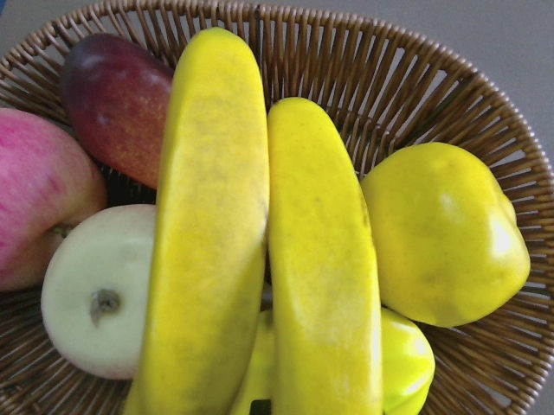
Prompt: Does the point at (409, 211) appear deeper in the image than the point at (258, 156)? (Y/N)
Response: Y.

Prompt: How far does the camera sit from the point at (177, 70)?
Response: 117 millimetres.

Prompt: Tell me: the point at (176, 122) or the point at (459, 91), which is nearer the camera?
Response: The point at (176, 122).

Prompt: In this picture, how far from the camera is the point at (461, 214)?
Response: 146 millimetres.

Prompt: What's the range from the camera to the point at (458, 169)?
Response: 155 millimetres.

